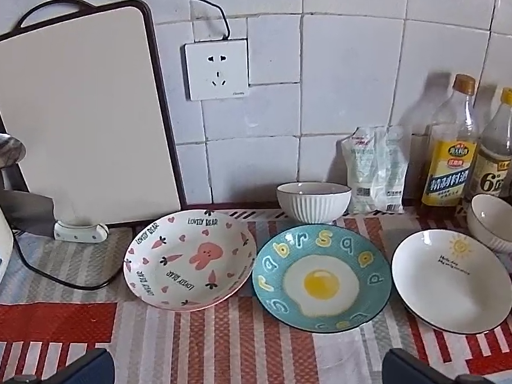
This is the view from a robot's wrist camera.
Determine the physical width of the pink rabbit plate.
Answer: 19.9 cm
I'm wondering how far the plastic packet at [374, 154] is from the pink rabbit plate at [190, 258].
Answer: 34.4 cm
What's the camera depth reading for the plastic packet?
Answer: 65.4 cm
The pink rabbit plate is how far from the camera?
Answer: 64.9 cm
